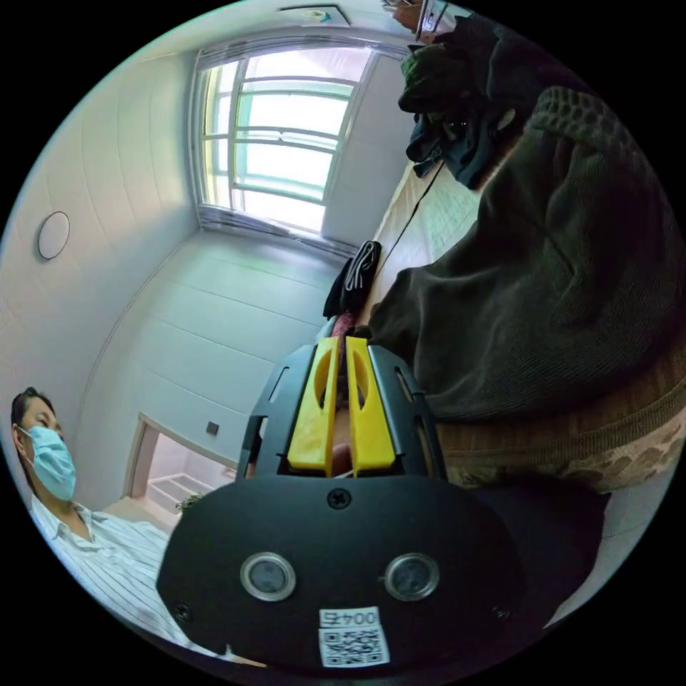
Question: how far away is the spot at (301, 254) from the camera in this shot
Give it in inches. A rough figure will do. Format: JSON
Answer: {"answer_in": 103}

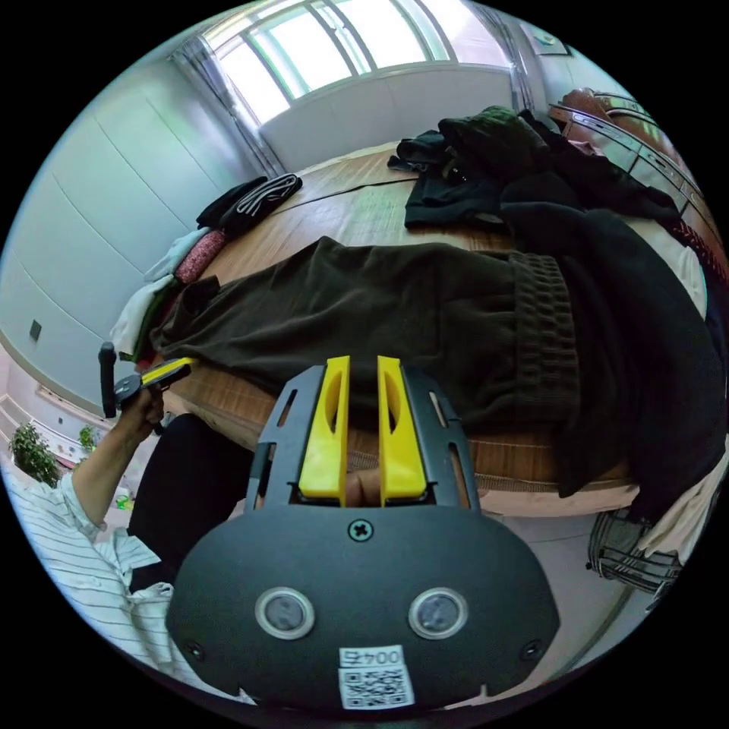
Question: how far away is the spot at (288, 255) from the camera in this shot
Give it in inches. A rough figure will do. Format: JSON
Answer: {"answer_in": 18}

